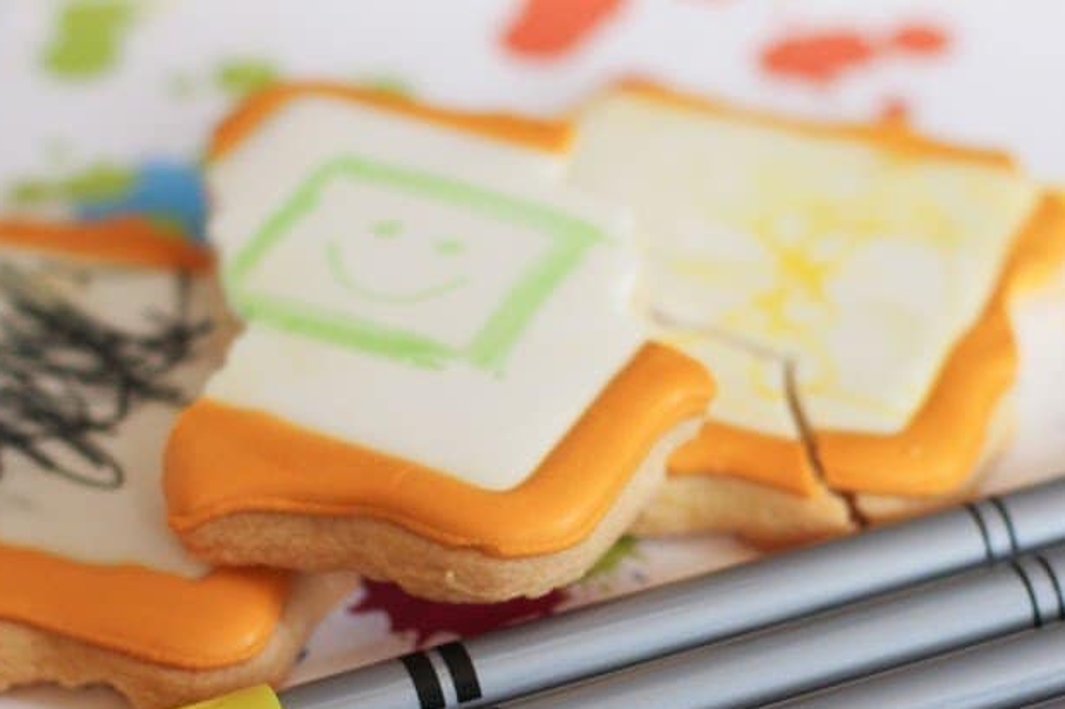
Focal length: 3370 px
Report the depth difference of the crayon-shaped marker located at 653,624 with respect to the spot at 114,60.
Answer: -8.3cm.
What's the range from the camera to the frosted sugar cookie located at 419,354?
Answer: 33.6cm.
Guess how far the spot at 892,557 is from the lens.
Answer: 33.3cm.
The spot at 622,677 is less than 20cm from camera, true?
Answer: No.
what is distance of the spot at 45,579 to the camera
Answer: 32.9cm.
